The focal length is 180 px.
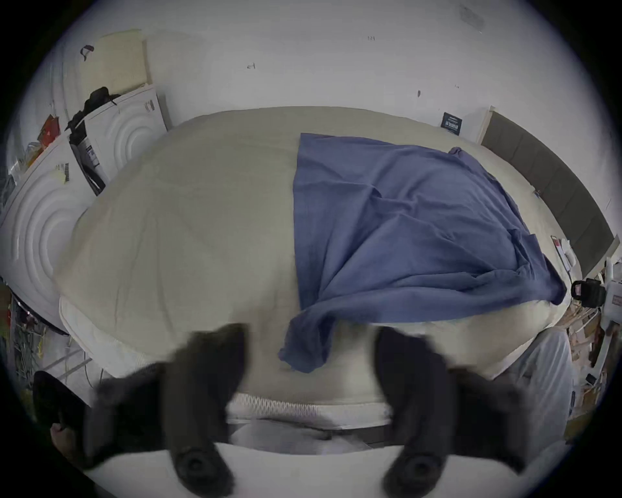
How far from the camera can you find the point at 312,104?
0.842 meters

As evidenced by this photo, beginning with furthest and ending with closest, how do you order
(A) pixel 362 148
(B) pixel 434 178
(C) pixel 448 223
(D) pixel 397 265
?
(A) pixel 362 148
(B) pixel 434 178
(C) pixel 448 223
(D) pixel 397 265

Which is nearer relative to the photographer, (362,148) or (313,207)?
(313,207)

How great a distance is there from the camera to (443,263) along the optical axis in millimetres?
191

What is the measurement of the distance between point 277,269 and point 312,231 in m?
0.066

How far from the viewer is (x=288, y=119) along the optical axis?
57.3 cm

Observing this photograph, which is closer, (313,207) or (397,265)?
(397,265)

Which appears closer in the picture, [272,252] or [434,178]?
[272,252]

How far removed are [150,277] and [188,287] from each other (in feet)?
0.248

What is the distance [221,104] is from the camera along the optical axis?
0.794 meters

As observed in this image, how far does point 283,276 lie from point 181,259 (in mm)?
142

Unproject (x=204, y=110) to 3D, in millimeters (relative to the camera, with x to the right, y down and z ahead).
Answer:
(-672, -876, 800)

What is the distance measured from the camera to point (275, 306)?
17.6 cm

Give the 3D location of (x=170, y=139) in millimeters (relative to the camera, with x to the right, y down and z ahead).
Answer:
(-626, -490, 558)

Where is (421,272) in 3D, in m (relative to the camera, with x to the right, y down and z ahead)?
(0.126, 0.026, 0.186)

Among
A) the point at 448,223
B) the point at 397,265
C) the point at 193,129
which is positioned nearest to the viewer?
the point at 397,265

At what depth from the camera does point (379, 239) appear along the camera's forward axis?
19.8cm

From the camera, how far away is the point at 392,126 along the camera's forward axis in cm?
60.0

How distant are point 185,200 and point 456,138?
126.3 centimetres

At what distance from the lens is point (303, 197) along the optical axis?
26.9 cm

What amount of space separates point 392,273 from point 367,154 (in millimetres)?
301

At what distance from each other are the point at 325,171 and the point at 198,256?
0.247m

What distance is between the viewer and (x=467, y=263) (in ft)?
0.598
